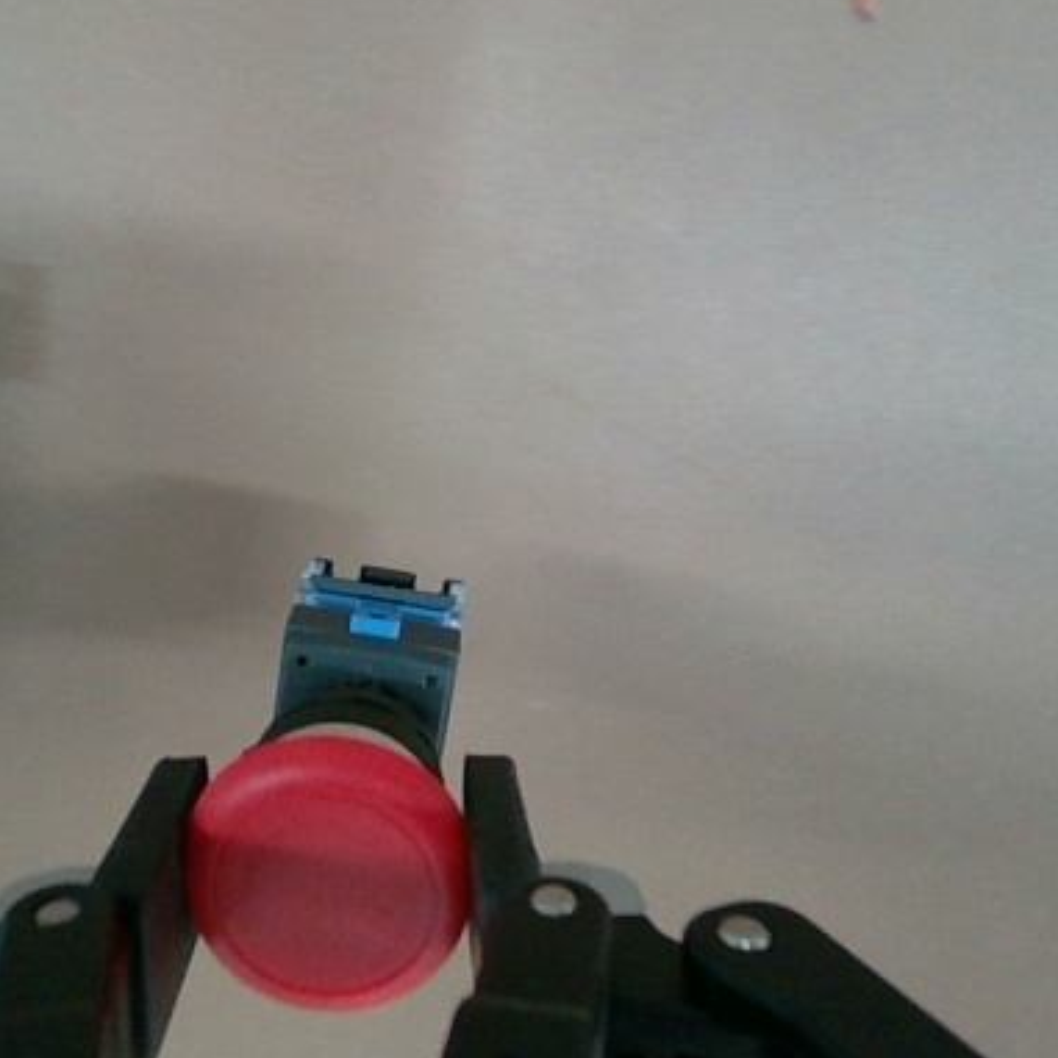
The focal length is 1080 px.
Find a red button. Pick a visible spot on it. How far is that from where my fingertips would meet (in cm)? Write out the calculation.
Where the fingertips would meet: pixel (335, 818), depth ≈ 16.4 cm
Red button: pixel (329, 851), depth ≈ 14.7 cm
Ahead = object depth - fingertip depth = 14.7 - 16.4 = -1.7 cm
Right of the fingertips ≈ 0.0 cm
Down from the fingertips ≈ -0.2 cm
Distance = √(ahead² + right² + down²) = √((-1.7)² + 0.0² + (-0.2)²) = 1.7 cm
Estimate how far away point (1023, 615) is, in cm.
28.9
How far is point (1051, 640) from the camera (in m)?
0.290
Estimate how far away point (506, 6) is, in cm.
26.1
